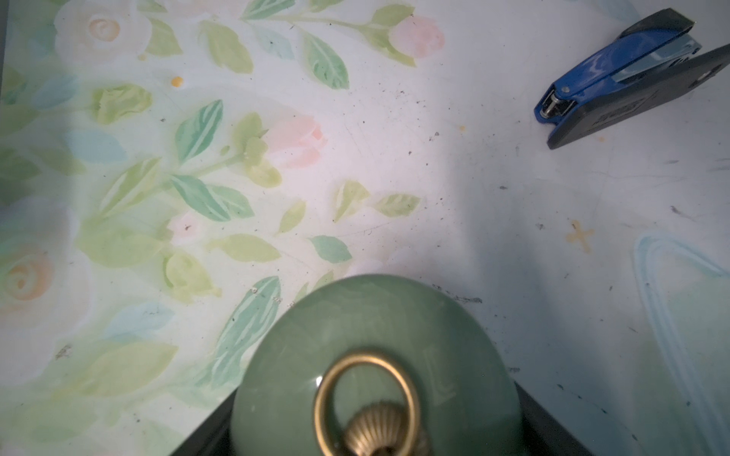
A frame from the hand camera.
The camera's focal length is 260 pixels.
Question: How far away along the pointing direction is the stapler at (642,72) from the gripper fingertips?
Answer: 14.5 centimeters along the approach axis.

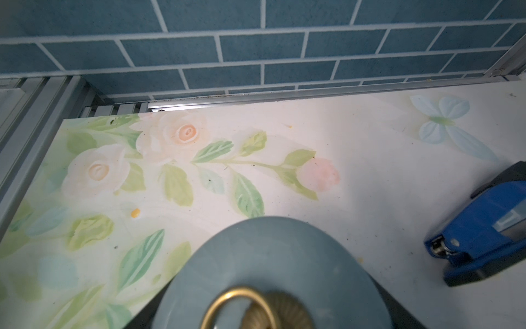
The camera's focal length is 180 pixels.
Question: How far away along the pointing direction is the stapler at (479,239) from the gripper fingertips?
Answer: 4.6 centimeters along the approach axis.

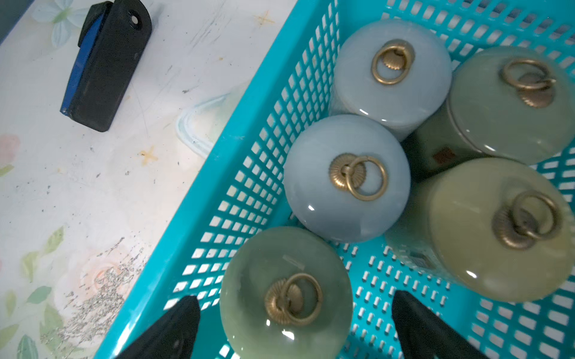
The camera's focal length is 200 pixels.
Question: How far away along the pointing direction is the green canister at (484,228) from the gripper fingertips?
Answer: 2.9 centimeters along the approach axis.

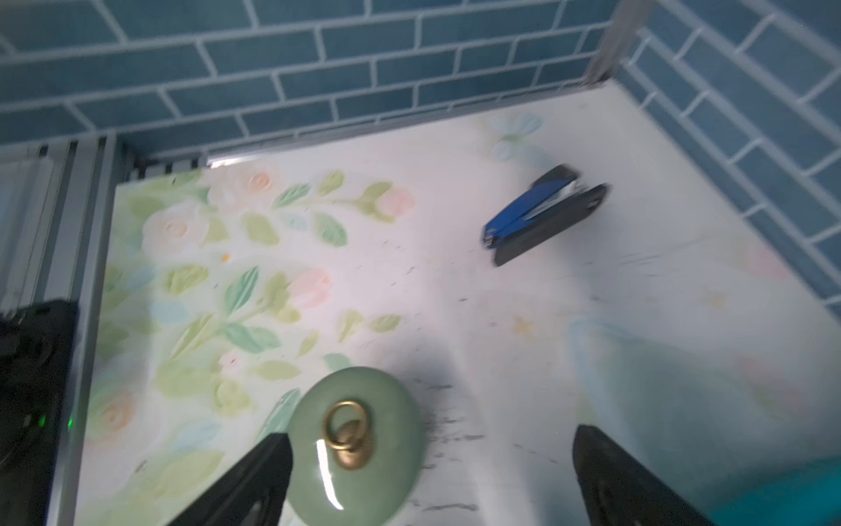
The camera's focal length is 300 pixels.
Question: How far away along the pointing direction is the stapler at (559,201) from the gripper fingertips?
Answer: 25.3 centimeters along the approach axis.

